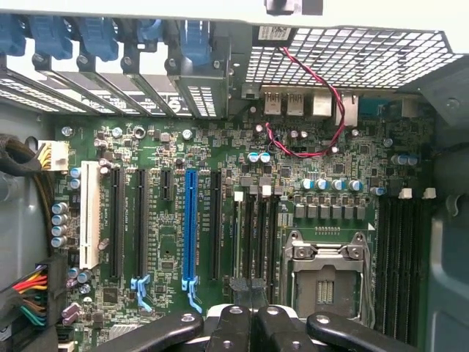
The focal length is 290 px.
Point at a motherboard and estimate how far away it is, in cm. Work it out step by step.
Pixel: (207, 209)
Opposite edges: (63, 233), (378, 221)
Apparent span = sqrt((378 - 63)^2 + (233 - 221)^2) = 315 px
Actual span ≈ 26.9 cm
Distance = focal length * actual span / apparent span = 290 * 26.9 / 315 = 24.8 cm
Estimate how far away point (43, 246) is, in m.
0.24
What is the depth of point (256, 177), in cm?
24.5
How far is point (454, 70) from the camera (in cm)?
16.3
